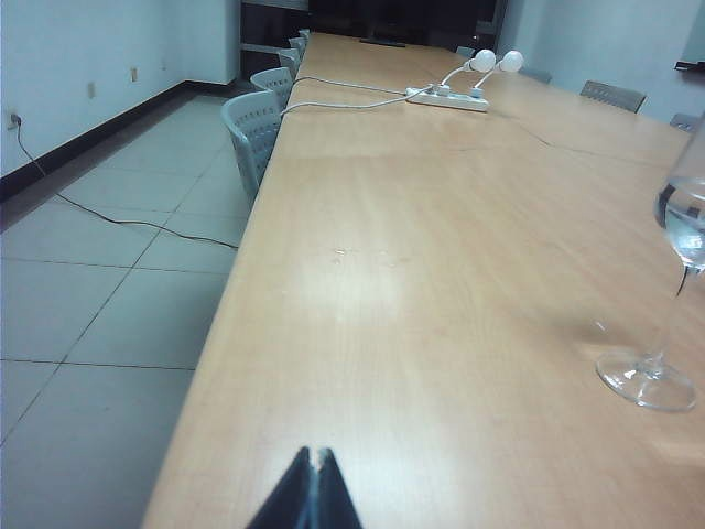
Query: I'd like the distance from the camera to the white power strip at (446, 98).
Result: 1.733 metres, roughly.
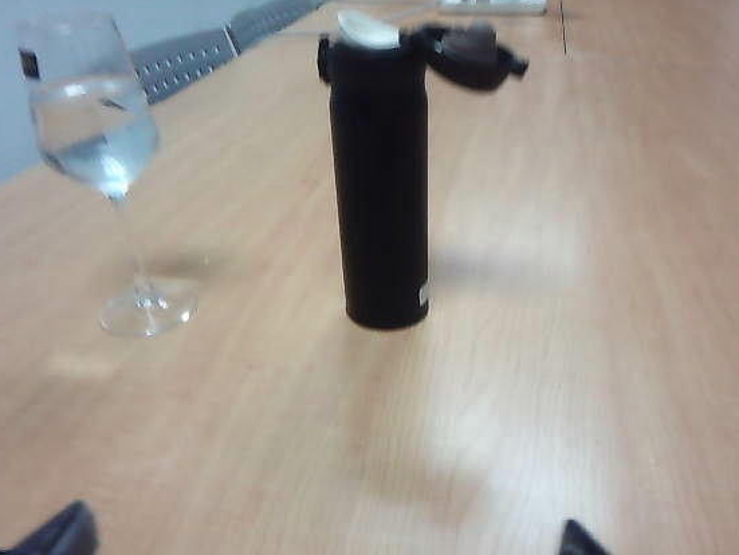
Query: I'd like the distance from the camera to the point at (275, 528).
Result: 0.315 metres, roughly.
